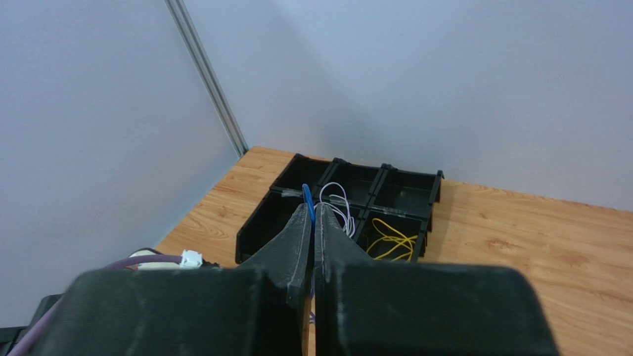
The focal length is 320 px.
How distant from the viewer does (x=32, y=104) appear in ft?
2.000

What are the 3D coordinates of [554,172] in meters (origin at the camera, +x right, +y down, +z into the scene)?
(0.472, -0.008, 0.616)

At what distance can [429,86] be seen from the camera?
624mm

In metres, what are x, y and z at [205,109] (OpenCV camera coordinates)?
(-0.319, -0.203, 0.950)

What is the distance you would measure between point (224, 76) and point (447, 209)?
2.247 ft

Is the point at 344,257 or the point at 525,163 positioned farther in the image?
the point at 525,163

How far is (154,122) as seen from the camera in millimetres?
821

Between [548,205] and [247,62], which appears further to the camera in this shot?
[247,62]

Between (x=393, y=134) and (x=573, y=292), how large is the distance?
0.438 m

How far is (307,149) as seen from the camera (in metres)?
0.937

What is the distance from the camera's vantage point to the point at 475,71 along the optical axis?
0.563 meters

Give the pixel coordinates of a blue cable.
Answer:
[306,197]

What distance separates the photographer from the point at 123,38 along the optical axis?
0.722 metres

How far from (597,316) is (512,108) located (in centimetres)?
35.8

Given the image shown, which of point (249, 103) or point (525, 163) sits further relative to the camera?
point (249, 103)

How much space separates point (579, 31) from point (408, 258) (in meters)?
0.449

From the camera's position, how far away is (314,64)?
72.4 centimetres

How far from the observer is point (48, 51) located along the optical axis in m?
0.615
